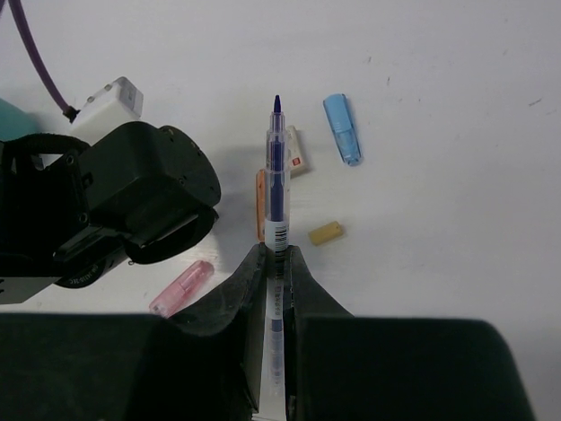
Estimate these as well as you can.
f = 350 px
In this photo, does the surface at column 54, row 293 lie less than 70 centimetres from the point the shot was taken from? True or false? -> True
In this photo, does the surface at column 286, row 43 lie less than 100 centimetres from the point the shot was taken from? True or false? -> True
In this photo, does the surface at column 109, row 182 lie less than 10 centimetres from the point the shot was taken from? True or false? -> False
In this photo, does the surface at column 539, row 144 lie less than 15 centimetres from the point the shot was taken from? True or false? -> False
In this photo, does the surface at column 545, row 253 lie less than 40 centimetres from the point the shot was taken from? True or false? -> True
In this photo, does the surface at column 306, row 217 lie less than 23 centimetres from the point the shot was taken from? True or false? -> False
